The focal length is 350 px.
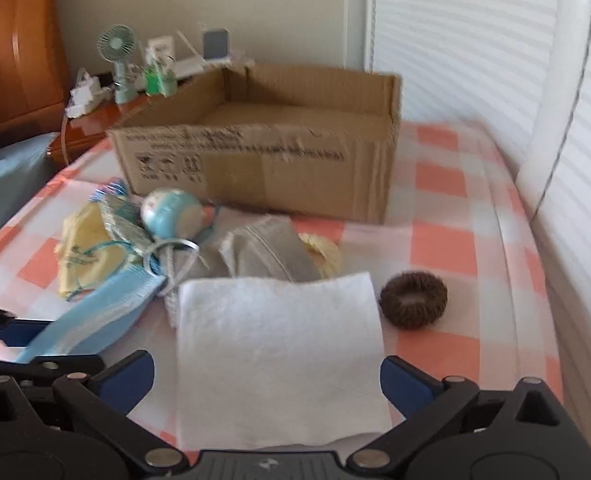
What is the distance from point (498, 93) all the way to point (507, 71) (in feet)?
0.134

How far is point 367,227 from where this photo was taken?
0.292m

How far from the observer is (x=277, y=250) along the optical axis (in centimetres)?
22.7

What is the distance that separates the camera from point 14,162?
639mm

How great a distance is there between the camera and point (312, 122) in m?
0.436

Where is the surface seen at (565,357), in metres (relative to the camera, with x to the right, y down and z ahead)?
(0.304, 0.119, 0.290)

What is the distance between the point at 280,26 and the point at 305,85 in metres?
0.612

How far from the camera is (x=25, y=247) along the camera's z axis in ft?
0.942

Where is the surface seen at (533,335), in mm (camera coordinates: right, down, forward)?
(171, 62, 202)

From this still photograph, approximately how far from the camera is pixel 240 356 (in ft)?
0.599

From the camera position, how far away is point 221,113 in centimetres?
46.6

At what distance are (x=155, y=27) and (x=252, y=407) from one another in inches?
41.63

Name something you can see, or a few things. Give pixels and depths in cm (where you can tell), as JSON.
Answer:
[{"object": "brown hair tie", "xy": [413, 300]}, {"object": "white folded tissue", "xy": [280, 356], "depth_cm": 18.3}]

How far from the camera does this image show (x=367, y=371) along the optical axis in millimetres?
180

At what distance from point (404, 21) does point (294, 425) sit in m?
0.831

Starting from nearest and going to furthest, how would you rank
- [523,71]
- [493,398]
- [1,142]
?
[493,398], [523,71], [1,142]

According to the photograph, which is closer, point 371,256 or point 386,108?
point 371,256

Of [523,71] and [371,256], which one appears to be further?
[523,71]
